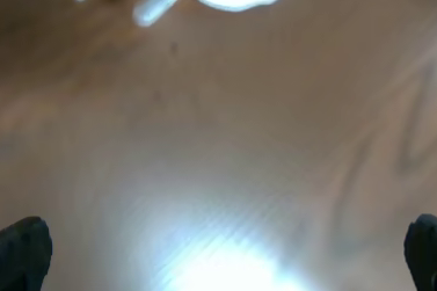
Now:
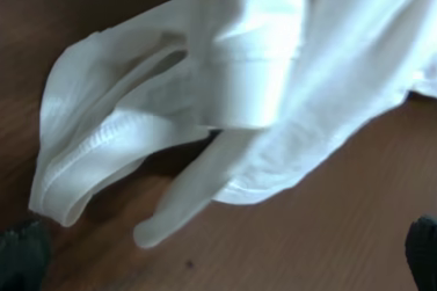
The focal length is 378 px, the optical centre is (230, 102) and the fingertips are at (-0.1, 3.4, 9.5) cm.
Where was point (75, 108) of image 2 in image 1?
out of view
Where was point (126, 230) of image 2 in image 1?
[126, 13]
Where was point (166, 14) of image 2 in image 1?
out of view
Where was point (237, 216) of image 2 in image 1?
[217, 18]
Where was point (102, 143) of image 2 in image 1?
out of view
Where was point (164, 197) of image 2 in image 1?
out of view
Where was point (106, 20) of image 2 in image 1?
out of view
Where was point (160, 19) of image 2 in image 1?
out of view
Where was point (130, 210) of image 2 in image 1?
out of view
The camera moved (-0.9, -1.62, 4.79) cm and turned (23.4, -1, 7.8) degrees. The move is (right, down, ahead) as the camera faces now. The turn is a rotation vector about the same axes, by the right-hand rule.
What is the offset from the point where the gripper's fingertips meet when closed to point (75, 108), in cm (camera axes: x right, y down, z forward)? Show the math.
In image 1: out of view, so can't triangulate
Estimated depth ~ 22.9 cm
Right of the camera = (x - centre x) * depth / focal length = (75 - 230) * 22.9 / 378 = -9.4 cm
Down from the camera = (y - centre y) * depth / focal length = (108 - 102) * 22.9 / 378 = 0.4 cm
From the fingertips = (right, down, depth) - fingertips = (-9.4, 0.4, 22.9) - (-0.1, 3.4, 9.5) = (-9.3, -3.0, 13.4) cm
Is that point where the fingertips would close? no
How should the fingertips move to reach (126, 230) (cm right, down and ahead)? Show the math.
In image 1: (126, 13)
Lens distortion: small
With the camera's turn undone = (126, 13) rotated by (-23.4, 1, -7.8) degrees = (133, 184)
Parallax in y = 184 - 230 = -46 px
Pixels from centre = 184 - 102 = 82 px
Depth = (focal length * move down - pixels from centre * move ahead) / parallax = (378 * (-1.62) - 82 * 4.79) / (-46) = (-612.36 - 392.78) / (-46) = -1005.14 / (-46) = 21.9 cm
Right of the camera = (x - centre x) * depth / focal length = (126 - 230) * 21.9 / 378 = -6.0 cm
Down from the camera = (y - centre y) * depth / focal length = (230 - 102) * 21.9 / 378 = 7.4 cm
From the fingertips = (right, down, depth) - fingertips = (-6.0, 7.4, 21.9) - (-0.1, 3.4, 9.5) = (-5.9, 4.0, 12.4) cm
Is that point where the fingertips would close? no
